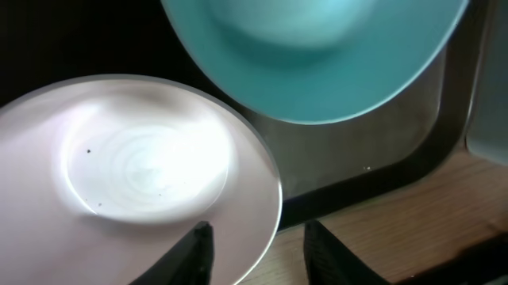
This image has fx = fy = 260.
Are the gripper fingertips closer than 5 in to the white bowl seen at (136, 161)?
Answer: yep
